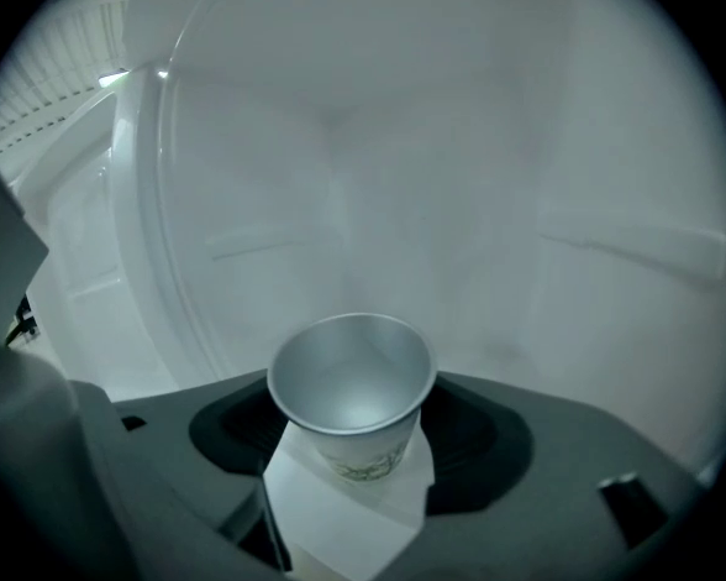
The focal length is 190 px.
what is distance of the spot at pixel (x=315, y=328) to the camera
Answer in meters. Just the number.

0.095

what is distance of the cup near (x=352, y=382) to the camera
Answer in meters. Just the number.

0.101

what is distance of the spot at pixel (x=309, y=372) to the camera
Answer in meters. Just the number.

0.092

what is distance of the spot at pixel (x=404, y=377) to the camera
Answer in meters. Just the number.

0.092

